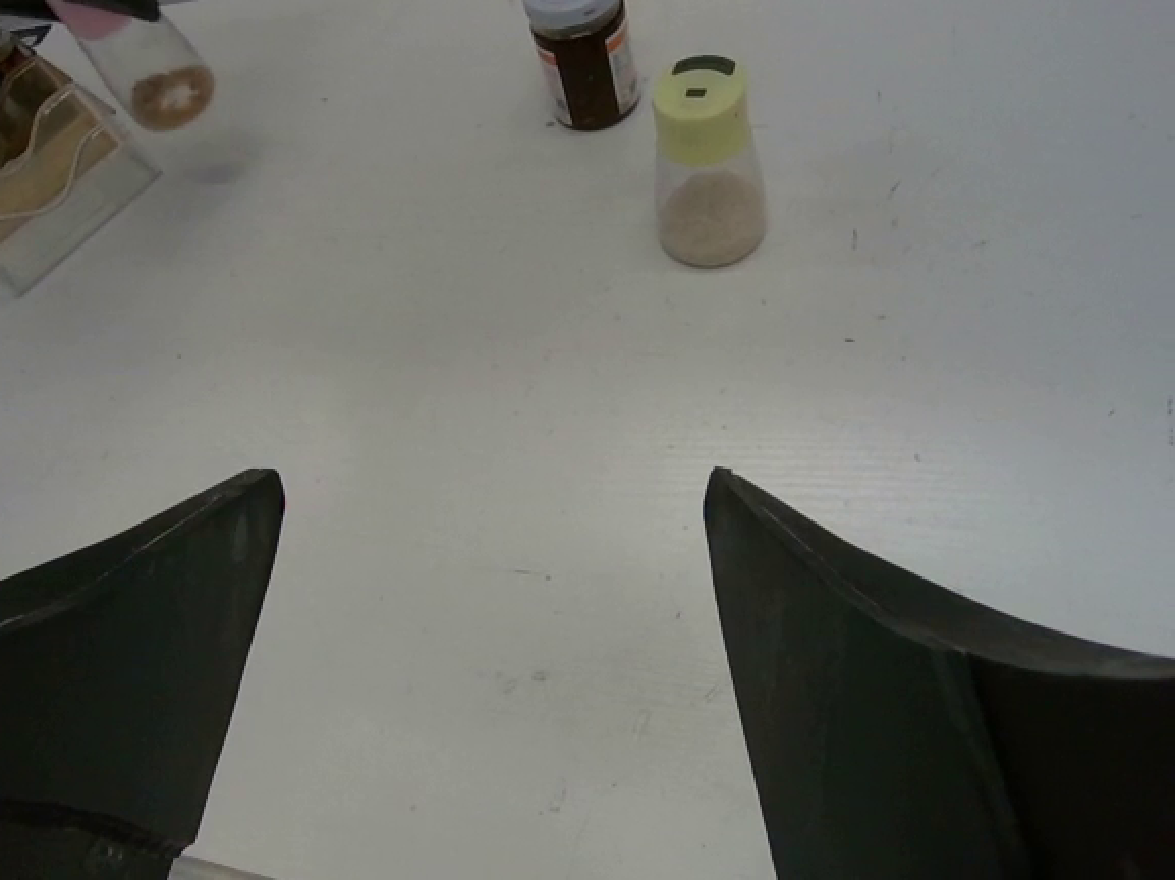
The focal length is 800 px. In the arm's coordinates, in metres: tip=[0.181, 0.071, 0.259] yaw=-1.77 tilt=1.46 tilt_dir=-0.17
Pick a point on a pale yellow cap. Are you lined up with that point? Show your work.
Pale yellow cap: pixel (701, 125)
Where the gripper would land, going straight down: (660, 730)
Gap right in the image ≈ 0.055 m
Gap up in the image ≈ 0.255 m
Image right, in the arm's axes = (cos(yaw), sin(yaw)) = (cos(-1.77), sin(-1.77)) = (-0.198, -0.980)
Image up, in the arm's axes = (-sin(yaw), cos(yaw)) = (0.980, -0.198)
Move = gap right × image right + gap up × image up = 0.055 × (-0.198, -0.980) + 0.255 × (0.980, -0.198) = (0.239, -0.104) m
New position = tip + move = (0.181, 0.071) + (0.239, -0.104) = (0.420, -0.033) m
Length of the move = √(0.239² + (-0.104)²) = 0.261 m
Lined up (within 0.02 m)? 0.261 ≥ 0.02, so no
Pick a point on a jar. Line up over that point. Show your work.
Jar: pixel (575, 5)
Where the gripper would land, going straight down: (660, 730)
Gap right in the image ≈ -0.005 m
Gap up in the image ≈ 0.389 m
Image right, in the arm's axes = (cos(yaw), sin(yaw)) = (cos(-1.77), sin(-1.77)) = (-0.198, -0.980)
Image up, in the arm's axes = (-sin(yaw), cos(yaw)) = (0.980, -0.198)
Move = gap right × image right + gap up × image up = -0.005 × (-0.198, -0.980) + 0.389 × (0.980, -0.198) = (0.382, -0.072) m
New position = tip + move = (0.181, 0.071) + (0.382, -0.072) = (0.563, -0.001) m
Length of the move = √(0.382² + (-0.072)²) = 0.389 m
Lined up before moving (within 0.02 m)? 0.389 ≥ 0.02, so no
